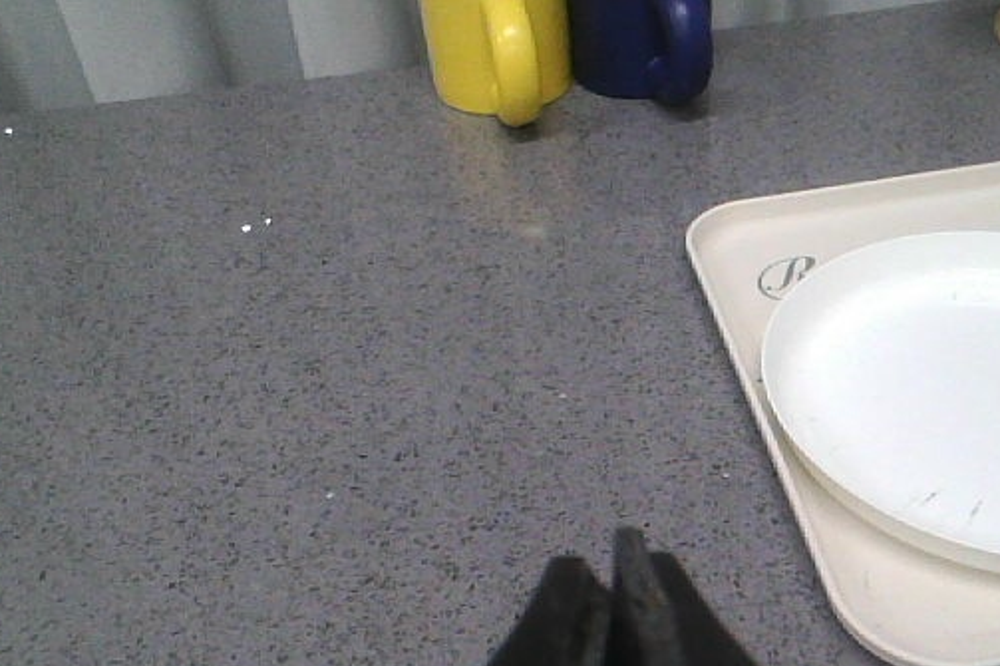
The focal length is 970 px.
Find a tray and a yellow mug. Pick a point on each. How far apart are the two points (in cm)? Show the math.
Tray: at (935, 617), depth ≈ 30.9 cm
Yellow mug: at (494, 20), depth ≈ 52.9 cm
Difference in the image plane ≈ 31.9 cm
Depth difference = 52.9 - 30.9 = 22.0 cm
Total distance = sqrt(difference in the image plane^2 + depth difference^2) = sqrt(31.9^2 + 22.0^2) = 38.8 cm
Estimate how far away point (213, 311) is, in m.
0.455
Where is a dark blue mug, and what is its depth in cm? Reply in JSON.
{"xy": [639, 16], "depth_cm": 55.8}
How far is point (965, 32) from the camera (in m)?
0.639
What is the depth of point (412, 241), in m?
0.491
